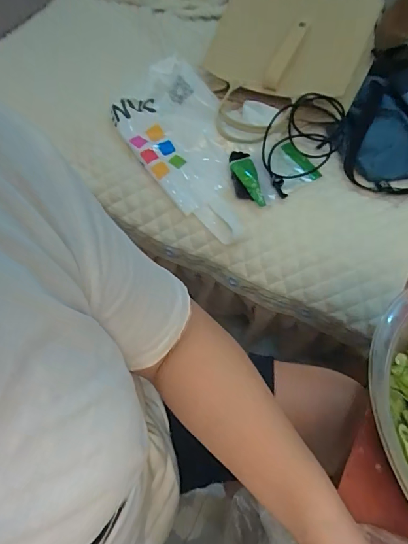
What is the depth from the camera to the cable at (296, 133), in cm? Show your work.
Opposite edges: (265, 169), (341, 103)
Physical span parallel to the image plane ≈ 20.5 cm
Span in the image = sqrt((341 - 265)^2 + (169 - 103)^2) = 101 px
Focal length ≈ 390 px
Distance from the camera = focal length * physical span / span in the image = 390 * 20.5 / 101 = 79.2 cm
